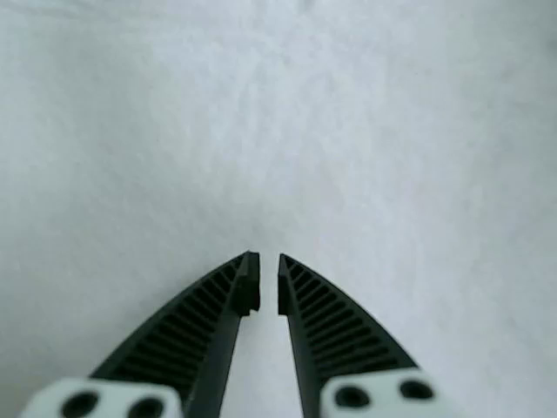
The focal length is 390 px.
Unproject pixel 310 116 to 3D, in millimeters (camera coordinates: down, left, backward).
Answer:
(-34, -12, -146)

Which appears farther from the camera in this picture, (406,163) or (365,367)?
(406,163)

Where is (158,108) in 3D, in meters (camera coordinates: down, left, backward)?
(-0.038, 0.046, -0.152)

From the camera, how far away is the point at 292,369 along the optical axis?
5.50 inches

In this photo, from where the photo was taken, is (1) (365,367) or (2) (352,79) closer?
(1) (365,367)

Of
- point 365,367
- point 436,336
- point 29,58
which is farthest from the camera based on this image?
point 29,58

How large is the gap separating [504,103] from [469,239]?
5.0 centimetres

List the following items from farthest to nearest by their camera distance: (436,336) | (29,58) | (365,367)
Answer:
(29,58) → (436,336) → (365,367)

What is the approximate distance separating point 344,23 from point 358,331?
0.370 ft

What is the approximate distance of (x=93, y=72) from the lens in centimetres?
15.6

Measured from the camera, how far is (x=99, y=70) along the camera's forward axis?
0.511ft

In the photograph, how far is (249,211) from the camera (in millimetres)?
146

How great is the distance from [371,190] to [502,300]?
0.058m

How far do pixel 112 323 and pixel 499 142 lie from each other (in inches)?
6.09

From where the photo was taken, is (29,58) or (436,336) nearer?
(436,336)

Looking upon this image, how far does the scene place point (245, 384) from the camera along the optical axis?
141mm

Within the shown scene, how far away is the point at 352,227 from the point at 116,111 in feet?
0.332

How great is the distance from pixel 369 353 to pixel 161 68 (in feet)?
0.417

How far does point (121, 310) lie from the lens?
0.147 metres

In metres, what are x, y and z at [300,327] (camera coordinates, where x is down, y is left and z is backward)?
(0.029, -0.005, -0.097)

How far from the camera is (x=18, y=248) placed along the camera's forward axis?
153 millimetres

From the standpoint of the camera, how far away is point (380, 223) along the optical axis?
141 millimetres

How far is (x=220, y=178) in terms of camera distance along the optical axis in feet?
0.484
